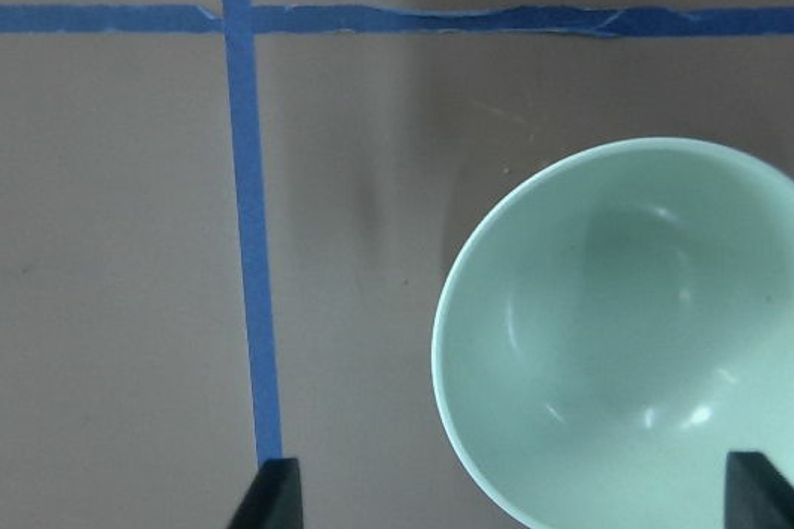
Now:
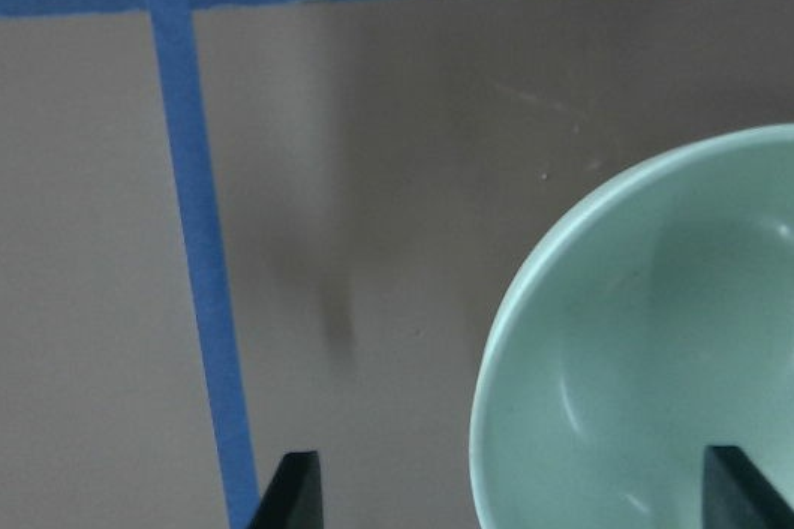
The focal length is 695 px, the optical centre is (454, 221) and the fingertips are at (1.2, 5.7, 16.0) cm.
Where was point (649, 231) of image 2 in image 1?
[571, 210]
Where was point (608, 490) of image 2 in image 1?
[545, 414]
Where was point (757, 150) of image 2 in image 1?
[643, 157]
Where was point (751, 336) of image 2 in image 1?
[653, 299]
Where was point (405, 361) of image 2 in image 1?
[396, 304]
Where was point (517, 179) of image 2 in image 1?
[485, 171]
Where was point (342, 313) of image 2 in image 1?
[351, 265]
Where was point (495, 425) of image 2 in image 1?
[454, 351]
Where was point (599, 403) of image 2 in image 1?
[540, 346]
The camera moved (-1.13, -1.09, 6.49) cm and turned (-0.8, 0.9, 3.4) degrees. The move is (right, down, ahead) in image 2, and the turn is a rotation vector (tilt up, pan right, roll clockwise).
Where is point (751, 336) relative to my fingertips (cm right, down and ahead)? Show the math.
In image 1: (653, 299)
Lens distortion: small
Corrected for the turn = (653, 299) rotated by (0.8, -0.9, -3.4) degrees = (645, 277)
Disparity in x = 645 - 751 = -106 px
Pixels from centre = 645 - 454 = 191 px
Depth = (focal length × move right - pixels from centre × move ahead) / disparity = (695 × (-1.13) - 191 × 6.49) / (-106) = (-785.35 - 1239.59) / (-106) = -2024.94 / (-106) = 19.1 cm
Right of the camera = (x - centre x) × depth / focal length = (751 - 454) × 19.1 / 695 = 8.2 cm
Down from the camera = (y - centre y) × depth / focal length = (336 - 221) × 19.1 / 695 = 3.2 cm
From the fingertips = (right, down, depth) - fingertips = (8.2, 3.2, 19.1) - (1.2, 5.7, 16.0) = (7.0, -2.5, 3.1) cm
Between the fingers? no
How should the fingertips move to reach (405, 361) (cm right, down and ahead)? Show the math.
In image 1: (396, 304)
Lens distortion: small
Corrected for the turn = (396, 304) rotated by (0.8, -0.9, -3.4) degrees = (390, 298)
Disparity in y = 298 - 361 = -63 px
Pixels from centre = 298 - 221 = 77 px
Depth = (focal length × move down - pixels from centre × move ahead) / disparity = (695 × (-1.09) - 77 × 6.49) / (-63) = (-757.55 - 499.73) / (-63) = -1257.28 / (-63) = 20.0 cm
Right of the camera = (x - centre x) × depth / focal length = (405 - 454) × 20.0 / 695 = -1.4 cm
Down from the camera = (y - centre y) × depth / focal length = (361 - 221) × 20.0 / 695 = 4.0 cm
From the fingertips = (right, down, depth) - fingertips = (-1.4, 4.0, 20.0) - (1.2, 5.7, 16.0) = (-2.6, -1.7, 4.0) cm
Between the fingers? no
